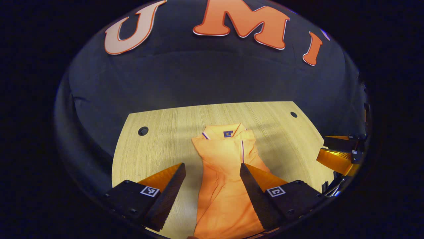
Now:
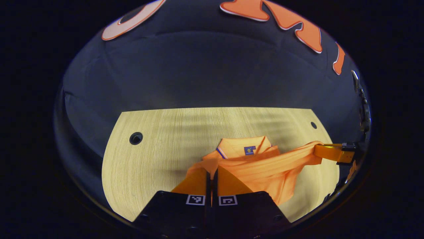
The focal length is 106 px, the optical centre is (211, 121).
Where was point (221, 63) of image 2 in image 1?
[200, 73]
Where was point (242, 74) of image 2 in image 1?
[217, 78]
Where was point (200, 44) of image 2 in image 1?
[184, 61]
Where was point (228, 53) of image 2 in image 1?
[204, 65]
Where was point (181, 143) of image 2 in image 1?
[177, 131]
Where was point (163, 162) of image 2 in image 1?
[164, 145]
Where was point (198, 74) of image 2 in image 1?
[186, 81]
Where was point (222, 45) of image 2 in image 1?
[199, 60]
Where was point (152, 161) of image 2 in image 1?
[156, 145]
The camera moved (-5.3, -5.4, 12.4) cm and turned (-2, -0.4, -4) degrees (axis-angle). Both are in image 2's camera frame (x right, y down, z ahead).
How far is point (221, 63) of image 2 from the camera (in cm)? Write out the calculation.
Match in image 1: (200, 73)
Lens distortion: too large to triangulate
Depth: about 25.8 cm
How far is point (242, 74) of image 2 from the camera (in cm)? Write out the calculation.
Match in image 1: (217, 78)
Lens distortion: too large to triangulate
Depth: about 29.5 cm
